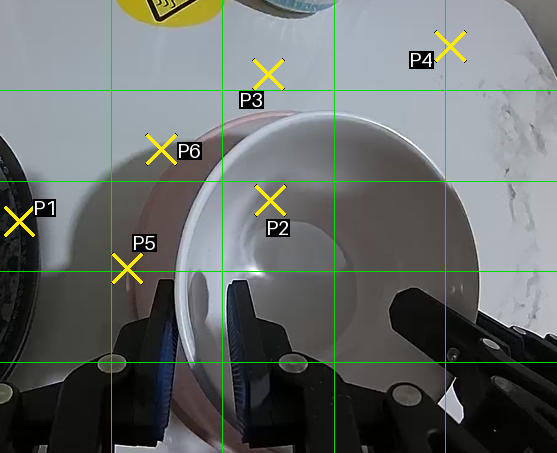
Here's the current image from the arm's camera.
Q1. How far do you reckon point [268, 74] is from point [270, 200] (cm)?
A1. 16.2 cm

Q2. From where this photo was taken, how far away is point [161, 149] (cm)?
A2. 22.5 cm

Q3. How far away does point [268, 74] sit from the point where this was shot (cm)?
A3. 27.5 cm

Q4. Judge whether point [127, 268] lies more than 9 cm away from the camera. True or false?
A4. True

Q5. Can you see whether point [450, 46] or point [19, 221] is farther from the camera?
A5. Point [450, 46]

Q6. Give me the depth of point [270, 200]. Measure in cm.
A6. 15.4 cm

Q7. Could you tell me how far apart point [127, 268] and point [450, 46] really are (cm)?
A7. 43.9 cm

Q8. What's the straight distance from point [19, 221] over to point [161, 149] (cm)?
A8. 10.0 cm

